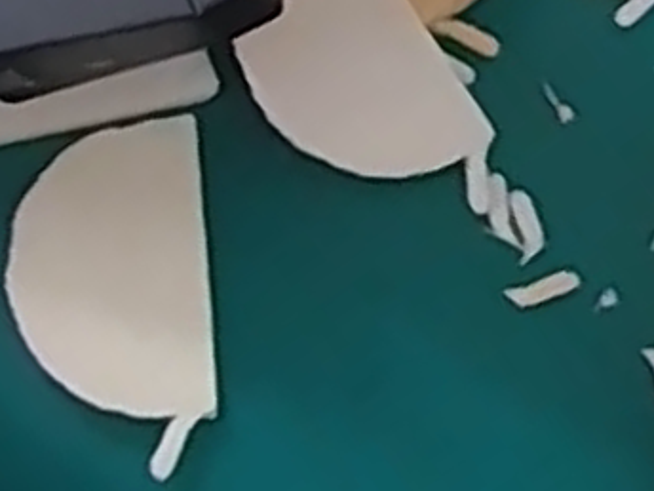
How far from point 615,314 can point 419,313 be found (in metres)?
0.04

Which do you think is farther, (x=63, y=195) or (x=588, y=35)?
(x=588, y=35)

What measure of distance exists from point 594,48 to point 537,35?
0.046 feet

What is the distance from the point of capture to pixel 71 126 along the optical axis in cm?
31.0

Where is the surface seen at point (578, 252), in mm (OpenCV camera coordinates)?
(57, 2, 310)

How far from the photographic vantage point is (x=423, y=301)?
303 millimetres

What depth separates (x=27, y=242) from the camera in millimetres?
295

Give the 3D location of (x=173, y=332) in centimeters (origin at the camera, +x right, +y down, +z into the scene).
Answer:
(-3.3, 1.9, 29.0)

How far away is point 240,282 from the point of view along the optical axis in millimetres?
298

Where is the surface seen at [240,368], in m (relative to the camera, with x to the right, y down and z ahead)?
(-0.019, 0.027, 0.292)

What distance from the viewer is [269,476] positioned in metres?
0.29

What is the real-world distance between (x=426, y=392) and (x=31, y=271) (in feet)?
0.30

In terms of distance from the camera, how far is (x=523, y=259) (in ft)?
1.01

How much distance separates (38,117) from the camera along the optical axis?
0.31 meters

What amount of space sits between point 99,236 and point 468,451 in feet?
0.31

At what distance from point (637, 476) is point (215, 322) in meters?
0.10

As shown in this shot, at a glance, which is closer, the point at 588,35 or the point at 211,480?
the point at 211,480

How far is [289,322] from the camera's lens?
297 mm

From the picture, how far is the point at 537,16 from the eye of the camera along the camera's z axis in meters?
0.33

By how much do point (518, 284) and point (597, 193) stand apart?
3.0 centimetres
